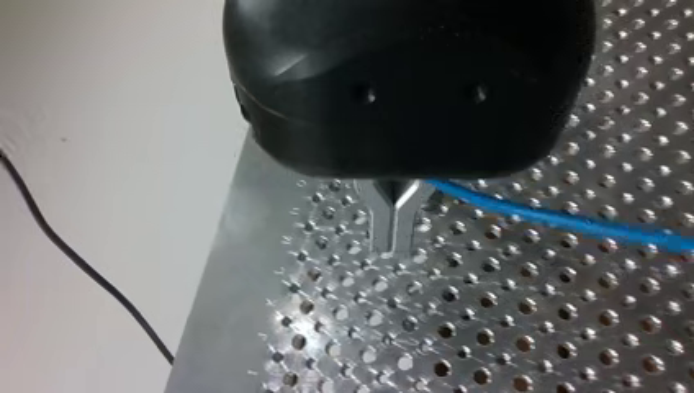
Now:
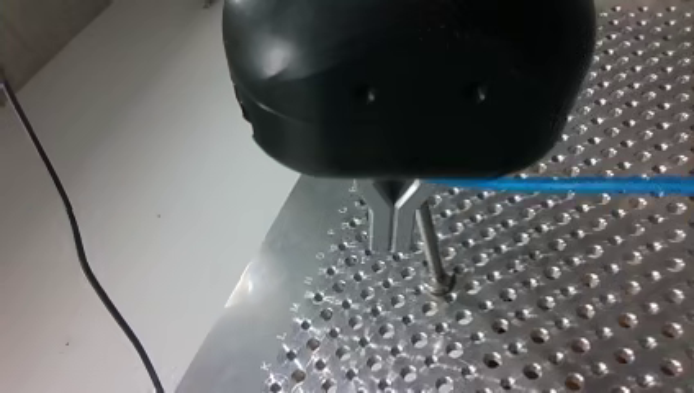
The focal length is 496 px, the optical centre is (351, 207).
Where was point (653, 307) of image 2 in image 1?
[629, 196]
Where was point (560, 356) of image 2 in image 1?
[551, 252]
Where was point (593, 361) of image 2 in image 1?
[581, 252]
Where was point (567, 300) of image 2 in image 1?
[551, 199]
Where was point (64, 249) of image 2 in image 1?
out of view
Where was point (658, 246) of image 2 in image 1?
[628, 137]
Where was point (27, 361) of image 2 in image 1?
out of view
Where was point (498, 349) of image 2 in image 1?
[495, 254]
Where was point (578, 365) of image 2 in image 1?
[569, 259]
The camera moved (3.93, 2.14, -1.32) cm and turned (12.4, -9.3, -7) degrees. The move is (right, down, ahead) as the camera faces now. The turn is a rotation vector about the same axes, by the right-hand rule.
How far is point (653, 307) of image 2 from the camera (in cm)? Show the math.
Match in image 1: (629, 196)
Lens distortion: small
Without the rotation = (629, 196) rotated by (-12.4, 9.3, 7) degrees = (749, 355)
Shift in x = 749 - 653 = 96 px
Pixels from centre = 749 - 351 = 398 px
Depth = (focal length · move right - pixels from centre · move ahead) / shift = (496 · 3.93 - 398 · (-1.32)) / 96 = (1949.28 - (-525.36)) / 96 = 2474.64 / 96 = 25.8 cm
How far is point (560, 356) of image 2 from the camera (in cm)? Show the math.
Match in image 1: (551, 252)
Lens distortion: small
Without the rotation = (551, 252) rotated by (-12.4, 9.3, 7) degrees = (651, 407)
Shift in x = 651 - 560 = 91 px
Pixels from centre = 651 - 351 = 300 px
Depth = (focal length · move right - pixels from centre · move ahead) / shift = (496 · 3.93 - 300 · (-1.32)) / 91 = (1949.28 - (-396)) / 91 = 2345.28 / 91 = 25.8 cm
